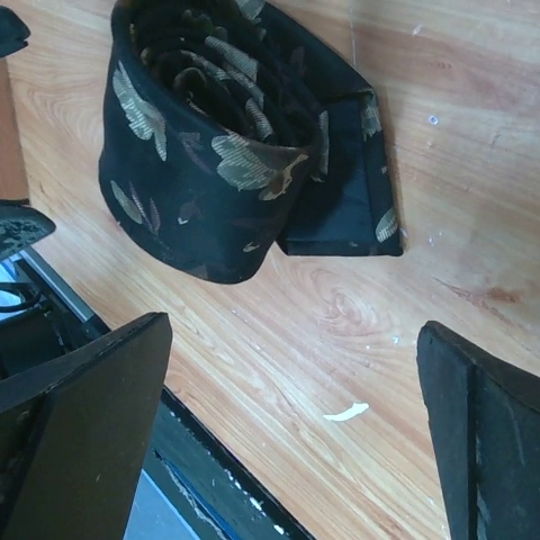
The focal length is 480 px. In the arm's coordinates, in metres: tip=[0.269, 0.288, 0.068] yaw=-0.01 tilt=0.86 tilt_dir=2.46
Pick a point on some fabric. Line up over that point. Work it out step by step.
Fabric: at (243, 160)
Going straight down, the gripper lands at: (387, 275)
Offset right in the image ≈ -0.017 m
Offset up in the image ≈ 0.049 m
Image right, in the arm's axes = (cos(yaw), sin(yaw)) = (cos(-0.01), sin(-0.01)) = (1.000, -0.010)
Image up, in the arm's axes = (-sin(yaw), cos(yaw)) = (0.010, 1.000)
Move = offset right * image right + offset up * image up = -0.017 * (1.000, -0.010) + 0.049 * (0.010, 1.000) = (-0.017, 0.049) m
Goal = tip + move = (0.269, 0.288) + (-0.017, 0.049) = (0.252, 0.337) m
Distance to move = sqrt((-0.017)^2 + 0.049^2) = 0.052 m
Already lined up (within 0.02 m)? 0.052 >= 0.02, so no
